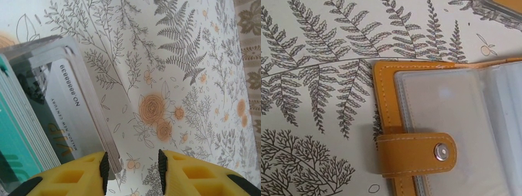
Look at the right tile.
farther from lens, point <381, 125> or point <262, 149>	Point <381, 125>
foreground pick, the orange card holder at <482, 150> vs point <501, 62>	The orange card holder at <482, 150>
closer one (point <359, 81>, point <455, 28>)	Point <359, 81>
